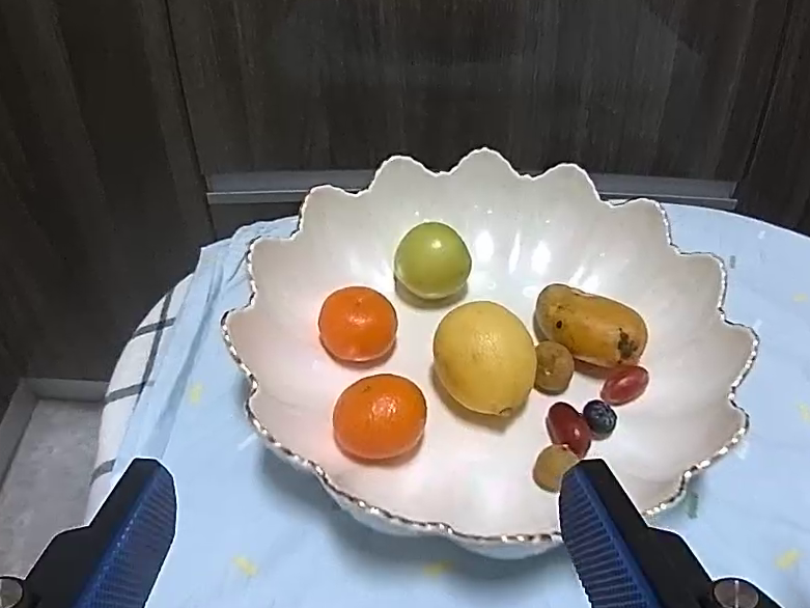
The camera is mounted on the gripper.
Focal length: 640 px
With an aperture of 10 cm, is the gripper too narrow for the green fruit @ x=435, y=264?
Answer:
No
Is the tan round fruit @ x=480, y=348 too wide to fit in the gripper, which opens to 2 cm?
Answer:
Yes
